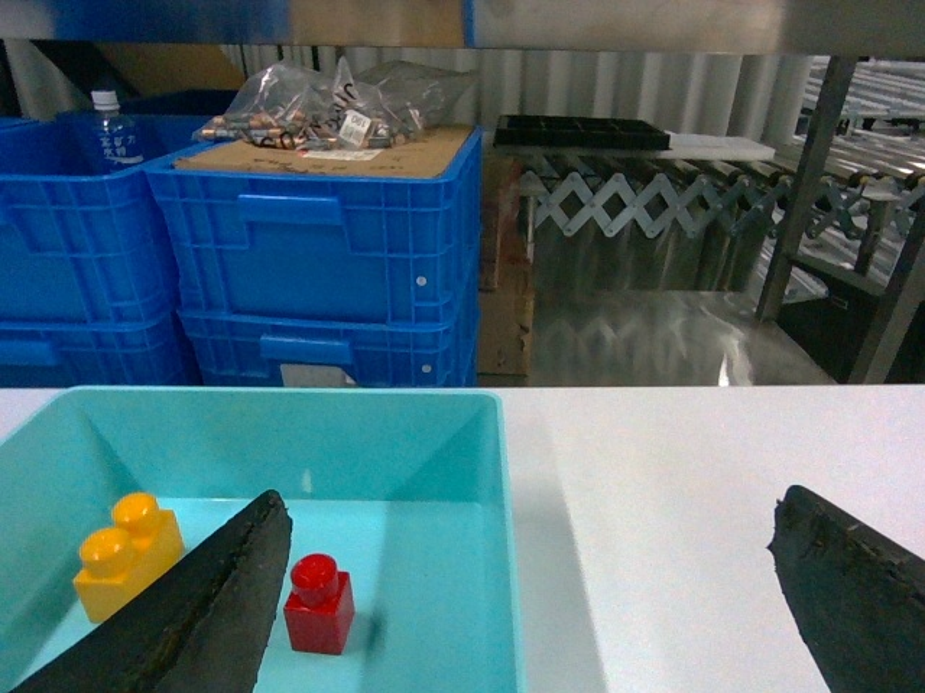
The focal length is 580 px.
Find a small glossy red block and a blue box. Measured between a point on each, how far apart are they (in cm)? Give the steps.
Small glossy red block: pixel (320, 605), depth ≈ 32.6 cm
Blue box: pixel (390, 477), depth ≈ 44.5 cm
Difference across the image ≈ 5.4 cm
Depth difference = 44.5 − 32.6 = 11.9 cm
Total distance = √(difference across the image² + depth difference²) = √(5.4² + 11.9²) = 13.1 cm
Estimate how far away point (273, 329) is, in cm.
65.4
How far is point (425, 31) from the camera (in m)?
0.885
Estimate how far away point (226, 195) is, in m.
0.587
